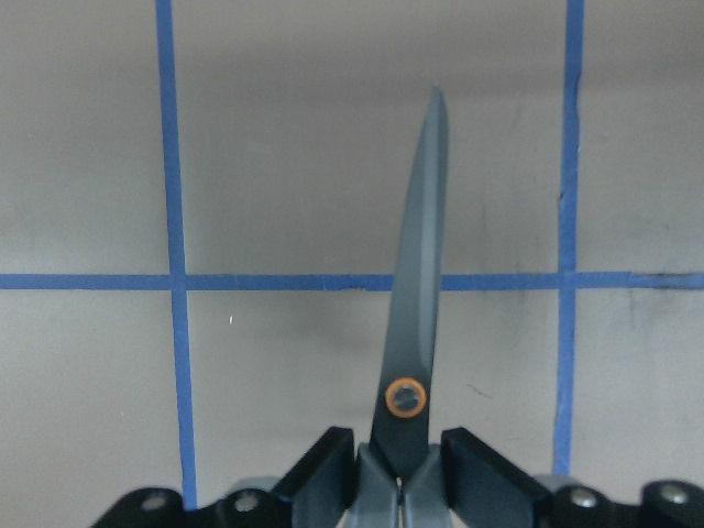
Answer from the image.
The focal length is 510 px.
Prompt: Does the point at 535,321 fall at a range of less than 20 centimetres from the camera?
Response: no

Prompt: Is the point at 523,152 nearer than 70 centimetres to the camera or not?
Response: yes

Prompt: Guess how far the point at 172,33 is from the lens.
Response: about 30.6 centimetres

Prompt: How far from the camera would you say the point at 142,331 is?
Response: about 32.8 centimetres

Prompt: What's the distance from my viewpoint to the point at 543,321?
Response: about 31.2 centimetres

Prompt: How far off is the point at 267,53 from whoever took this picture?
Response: about 30.3 centimetres

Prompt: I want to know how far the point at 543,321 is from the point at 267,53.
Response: about 23.3 centimetres

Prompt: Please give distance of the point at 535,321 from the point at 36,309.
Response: about 31.9 centimetres

